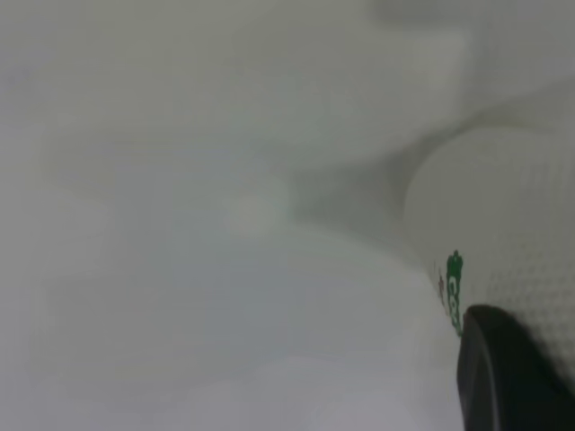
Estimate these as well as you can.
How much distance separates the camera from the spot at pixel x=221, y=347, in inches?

Its depth is about 12 in.

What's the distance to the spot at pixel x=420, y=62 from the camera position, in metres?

0.23 m or so.

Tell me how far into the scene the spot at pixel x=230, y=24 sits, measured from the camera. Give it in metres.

The depth is 0.24 m.

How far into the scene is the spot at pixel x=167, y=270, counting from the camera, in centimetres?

Estimated at 29 cm.

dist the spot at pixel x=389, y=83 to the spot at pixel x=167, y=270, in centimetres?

They're about 15 cm apart.

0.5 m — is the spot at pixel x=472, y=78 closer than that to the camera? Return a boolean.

True

